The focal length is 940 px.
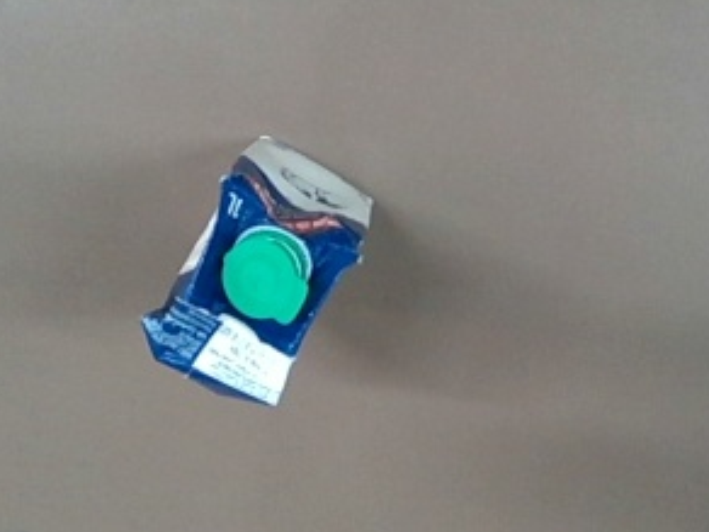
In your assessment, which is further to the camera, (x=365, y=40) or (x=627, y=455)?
(x=627, y=455)

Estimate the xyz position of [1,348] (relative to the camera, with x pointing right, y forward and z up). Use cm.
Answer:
(-21.1, 56.9, -4.9)

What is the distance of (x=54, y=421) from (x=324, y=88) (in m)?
0.258

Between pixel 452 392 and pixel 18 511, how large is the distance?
0.277 meters

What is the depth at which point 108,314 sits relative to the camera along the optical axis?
22.13 inches

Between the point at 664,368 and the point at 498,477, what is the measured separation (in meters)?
0.119

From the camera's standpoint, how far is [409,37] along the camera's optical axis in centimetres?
52.4

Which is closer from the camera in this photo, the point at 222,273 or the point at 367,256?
the point at 222,273

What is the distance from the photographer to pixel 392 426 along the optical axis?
0.569 m

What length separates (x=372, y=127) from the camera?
1.755 ft

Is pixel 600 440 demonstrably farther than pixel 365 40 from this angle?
Yes

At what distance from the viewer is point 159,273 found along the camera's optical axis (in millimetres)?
556

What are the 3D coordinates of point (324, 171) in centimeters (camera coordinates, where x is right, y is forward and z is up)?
(-1.7, 52.6, 5.3)

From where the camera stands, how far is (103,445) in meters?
0.578

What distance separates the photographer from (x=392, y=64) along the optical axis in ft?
1.731

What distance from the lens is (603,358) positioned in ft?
1.823

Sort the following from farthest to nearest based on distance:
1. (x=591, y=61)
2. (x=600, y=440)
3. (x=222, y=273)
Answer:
(x=600, y=440), (x=591, y=61), (x=222, y=273)

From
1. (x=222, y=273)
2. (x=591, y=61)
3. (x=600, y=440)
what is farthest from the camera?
(x=600, y=440)

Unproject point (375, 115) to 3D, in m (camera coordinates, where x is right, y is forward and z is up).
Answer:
(0.012, 0.534, 0.086)

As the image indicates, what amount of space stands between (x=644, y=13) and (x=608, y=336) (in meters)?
0.187

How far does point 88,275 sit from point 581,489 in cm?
32.2

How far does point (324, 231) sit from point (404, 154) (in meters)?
0.168

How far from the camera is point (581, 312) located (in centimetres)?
55.1
